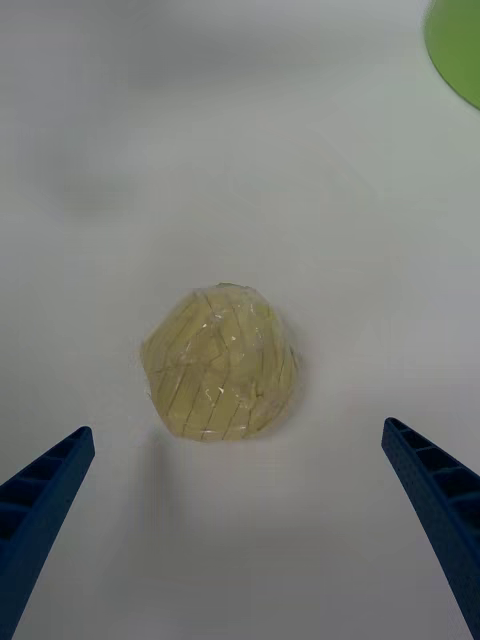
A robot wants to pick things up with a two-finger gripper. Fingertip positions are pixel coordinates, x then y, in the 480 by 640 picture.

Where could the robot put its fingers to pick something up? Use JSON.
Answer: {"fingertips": [[119, 385], [316, 350]]}

